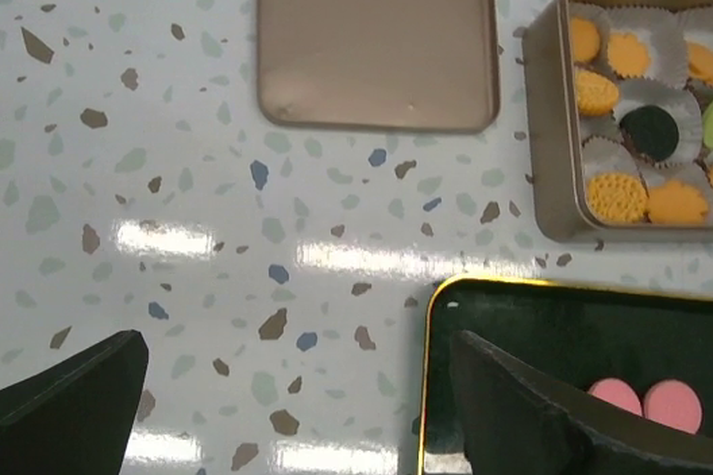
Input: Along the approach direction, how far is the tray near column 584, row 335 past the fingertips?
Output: 13.5 centimetres
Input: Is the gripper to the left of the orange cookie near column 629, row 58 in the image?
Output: Yep
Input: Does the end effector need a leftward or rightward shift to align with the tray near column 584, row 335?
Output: Right
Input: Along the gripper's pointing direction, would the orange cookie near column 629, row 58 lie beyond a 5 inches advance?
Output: Yep
